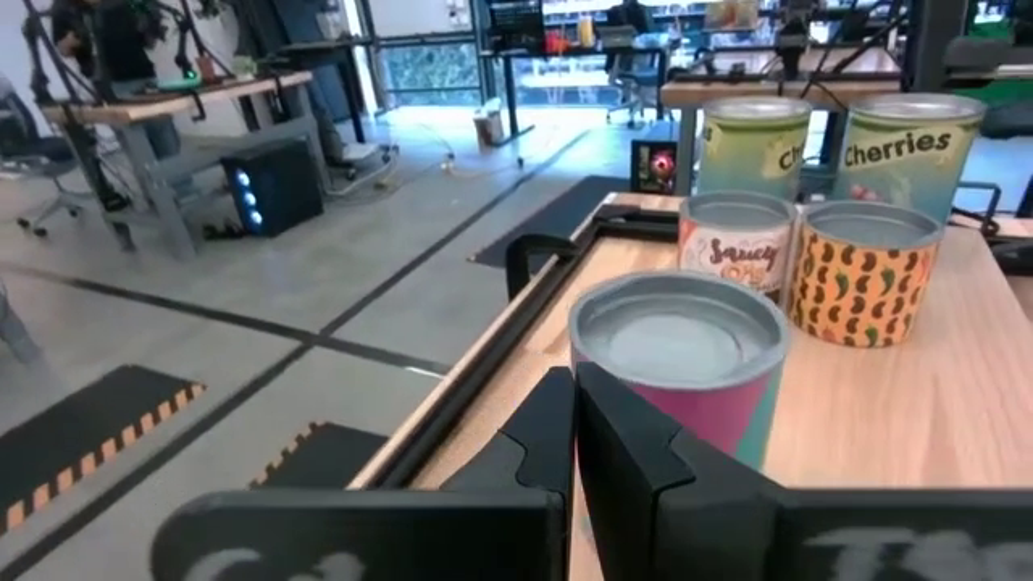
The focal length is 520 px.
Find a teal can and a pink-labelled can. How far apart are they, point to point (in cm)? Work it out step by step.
Teal can: pixel (754, 126), depth ≈ 32.5 cm
Pink-labelled can: pixel (683, 331), depth ≈ 16.0 cm
Gap in the image plane ≈ 15.1 cm
Depth gap = 32.5 − 16.0 = 16.5 cm
Distance = √(gap in the image plane² + depth gap²) = √(15.1² + 16.5²) = 22.4 cm
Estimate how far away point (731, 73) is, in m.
1.897
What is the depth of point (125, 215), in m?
3.154
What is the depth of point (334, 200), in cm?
364.9
